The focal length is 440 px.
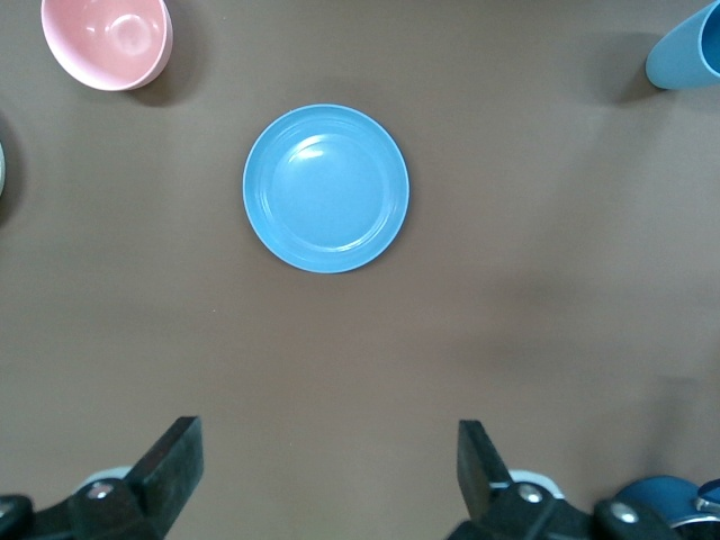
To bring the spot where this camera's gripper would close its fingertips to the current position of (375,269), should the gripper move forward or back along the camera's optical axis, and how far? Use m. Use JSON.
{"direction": "forward", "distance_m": 0.393}

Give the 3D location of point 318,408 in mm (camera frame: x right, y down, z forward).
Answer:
(-60, 189, 599)

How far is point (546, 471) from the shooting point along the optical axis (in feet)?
1.987

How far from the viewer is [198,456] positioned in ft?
0.485

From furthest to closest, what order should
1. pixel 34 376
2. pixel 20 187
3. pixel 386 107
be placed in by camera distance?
pixel 34 376 > pixel 20 187 > pixel 386 107

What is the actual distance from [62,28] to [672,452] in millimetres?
925

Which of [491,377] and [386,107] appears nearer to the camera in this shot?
[386,107]

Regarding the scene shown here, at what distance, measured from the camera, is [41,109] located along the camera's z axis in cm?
53.2

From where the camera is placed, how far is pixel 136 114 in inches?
20.84

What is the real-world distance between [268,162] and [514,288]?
0.345 metres

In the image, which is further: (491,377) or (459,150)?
(491,377)

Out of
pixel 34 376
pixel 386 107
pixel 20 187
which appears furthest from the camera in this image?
pixel 34 376

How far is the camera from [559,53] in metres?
0.497

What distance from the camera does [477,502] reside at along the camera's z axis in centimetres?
12.1

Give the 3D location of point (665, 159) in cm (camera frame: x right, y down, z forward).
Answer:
(36.2, -13.5, 51.6)

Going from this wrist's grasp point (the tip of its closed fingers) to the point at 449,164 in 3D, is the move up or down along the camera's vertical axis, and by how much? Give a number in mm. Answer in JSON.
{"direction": "up", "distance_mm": 190}

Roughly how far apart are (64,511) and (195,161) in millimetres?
499

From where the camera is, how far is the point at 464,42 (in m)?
0.499

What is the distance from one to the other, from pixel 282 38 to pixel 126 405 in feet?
1.740

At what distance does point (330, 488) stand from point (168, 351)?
0.300 metres

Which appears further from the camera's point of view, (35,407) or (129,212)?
(35,407)

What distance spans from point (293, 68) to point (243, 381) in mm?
409

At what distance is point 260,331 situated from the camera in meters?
0.579

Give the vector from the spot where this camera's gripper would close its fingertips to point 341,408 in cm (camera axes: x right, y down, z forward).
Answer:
(-1.8, 12.9, 43.4)

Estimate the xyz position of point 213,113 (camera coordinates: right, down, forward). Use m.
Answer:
(-0.181, -0.193, 0.526)

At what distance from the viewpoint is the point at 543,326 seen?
0.564 meters

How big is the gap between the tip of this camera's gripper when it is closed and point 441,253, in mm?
410
